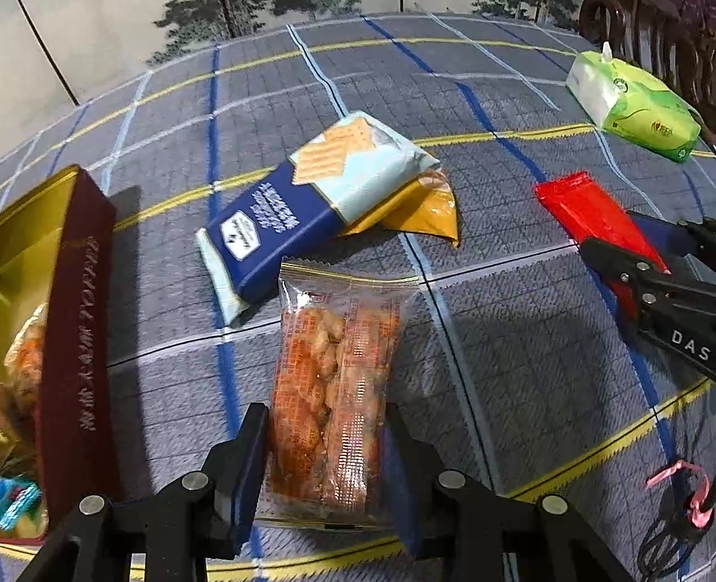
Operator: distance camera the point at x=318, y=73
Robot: About 29.7 centimeters
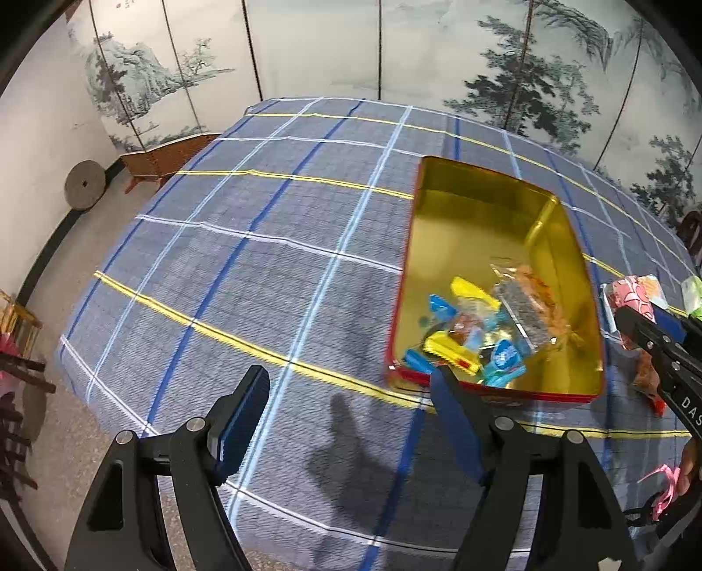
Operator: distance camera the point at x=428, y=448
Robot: About 16.4 centimeters
